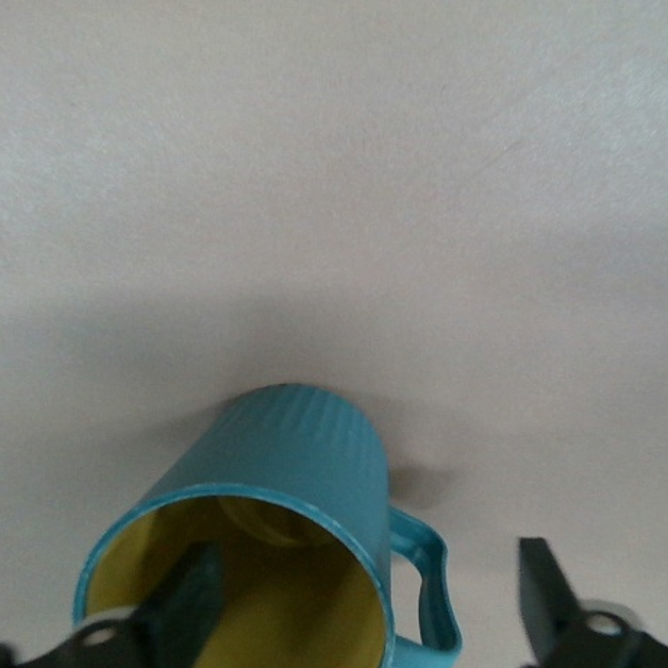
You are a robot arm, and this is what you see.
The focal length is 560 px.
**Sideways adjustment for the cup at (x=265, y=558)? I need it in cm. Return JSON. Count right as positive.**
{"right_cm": -4.5}

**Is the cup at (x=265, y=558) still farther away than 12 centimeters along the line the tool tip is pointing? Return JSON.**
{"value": false}

